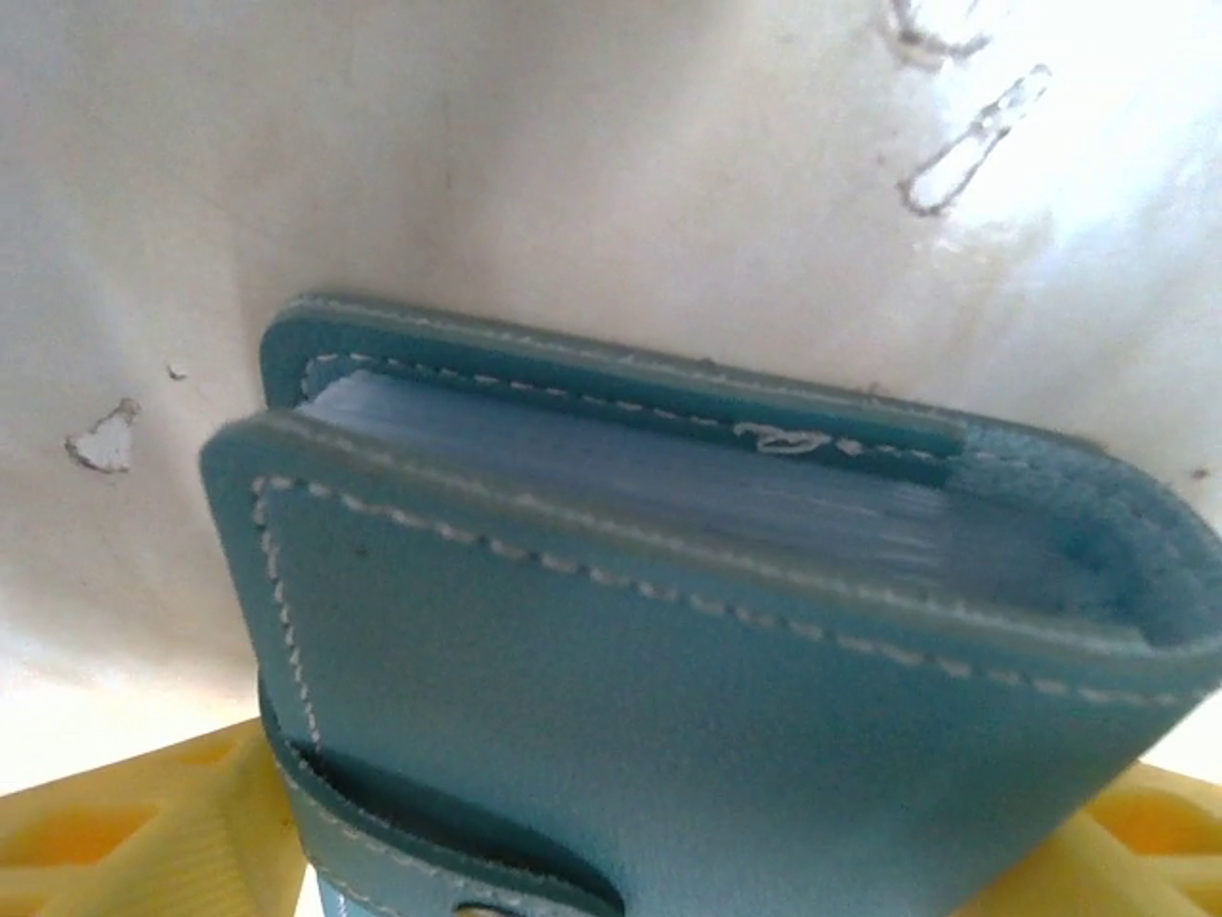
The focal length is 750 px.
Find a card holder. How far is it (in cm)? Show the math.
Pixel: (569, 702)
Edges: (236, 581), (1143, 749)
Size in the image = sqrt((1143 - 236)^2 + (749 - 581)^2) = 922 px
True size ≈ 6.6 cm
Depth = focal length * true size / size in the image = 750 * 6.6 / 922 = 5.4 cm
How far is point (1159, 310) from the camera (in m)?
0.054
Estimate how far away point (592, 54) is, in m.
0.047
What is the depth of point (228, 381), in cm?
6.7
